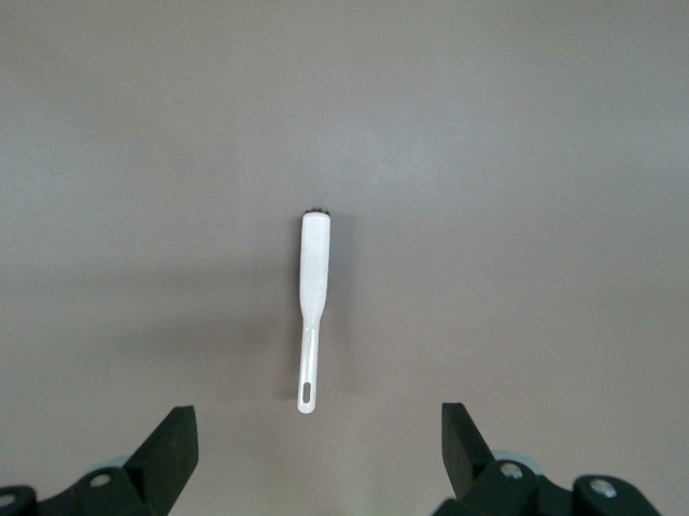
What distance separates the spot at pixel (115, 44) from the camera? ~565 millimetres
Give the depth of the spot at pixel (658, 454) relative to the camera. ~708 millimetres
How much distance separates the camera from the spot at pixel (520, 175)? ~624 millimetres
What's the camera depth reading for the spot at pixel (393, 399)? ~665 millimetres
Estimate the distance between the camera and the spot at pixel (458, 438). ~124 millimetres
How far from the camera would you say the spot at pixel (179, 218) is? ~604 millimetres
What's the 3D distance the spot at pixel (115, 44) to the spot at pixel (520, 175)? ~605 millimetres
